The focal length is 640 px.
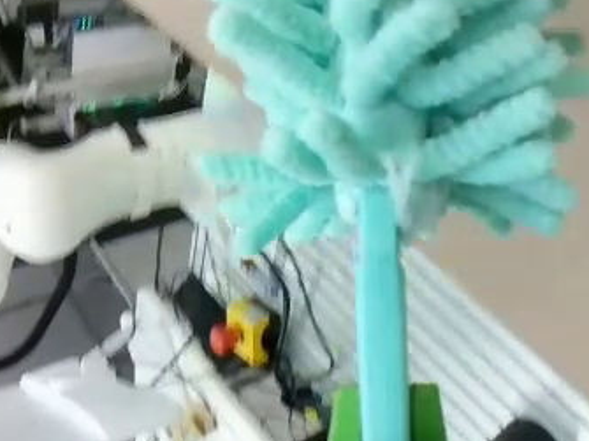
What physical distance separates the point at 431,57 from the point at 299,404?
81.1cm

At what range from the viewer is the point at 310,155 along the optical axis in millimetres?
130

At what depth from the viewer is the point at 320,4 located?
131mm

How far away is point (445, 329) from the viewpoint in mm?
662

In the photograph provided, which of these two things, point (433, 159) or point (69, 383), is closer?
point (433, 159)

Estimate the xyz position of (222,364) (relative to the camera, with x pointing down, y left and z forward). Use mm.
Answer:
(214, 110, 935)

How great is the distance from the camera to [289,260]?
0.86m

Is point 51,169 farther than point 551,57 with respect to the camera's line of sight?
Yes

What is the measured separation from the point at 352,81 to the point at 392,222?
29mm

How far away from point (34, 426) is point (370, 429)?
0.88 m

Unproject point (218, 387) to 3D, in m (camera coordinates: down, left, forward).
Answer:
(0.243, 0.113, 0.913)

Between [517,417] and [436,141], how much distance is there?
0.56 metres

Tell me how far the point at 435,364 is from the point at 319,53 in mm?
608

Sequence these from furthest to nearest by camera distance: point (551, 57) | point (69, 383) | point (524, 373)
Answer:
point (69, 383)
point (524, 373)
point (551, 57)

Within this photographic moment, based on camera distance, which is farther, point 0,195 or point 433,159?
point 0,195

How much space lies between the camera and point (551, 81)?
0.12m

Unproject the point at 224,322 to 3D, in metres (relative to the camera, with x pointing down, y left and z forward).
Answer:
(0.150, 0.106, 0.938)

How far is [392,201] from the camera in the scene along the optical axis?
0.12m

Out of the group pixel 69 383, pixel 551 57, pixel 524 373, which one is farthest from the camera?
pixel 69 383

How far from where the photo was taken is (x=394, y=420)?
4.33 inches

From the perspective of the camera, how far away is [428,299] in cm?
67.4

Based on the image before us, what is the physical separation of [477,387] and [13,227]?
1.706 ft

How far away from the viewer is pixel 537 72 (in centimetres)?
12.1
